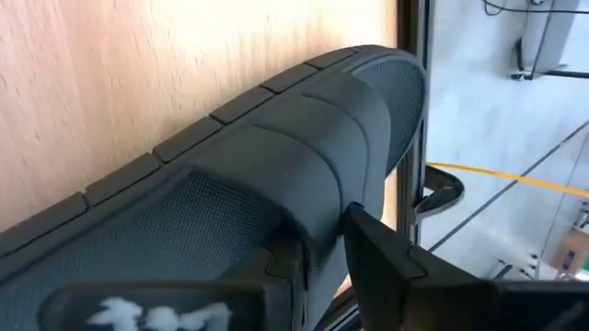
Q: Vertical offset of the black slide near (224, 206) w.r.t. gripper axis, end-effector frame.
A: Viewed through the wrist-mounted camera, the black slide near (224, 206) is displaced vertically from the gripper's boresight by 0.6 cm up.
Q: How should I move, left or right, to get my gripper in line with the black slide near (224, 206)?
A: The side of the gripper that the black slide near (224, 206) is on is the left.
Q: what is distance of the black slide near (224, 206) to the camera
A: The black slide near (224, 206) is at a depth of 10.6 cm.
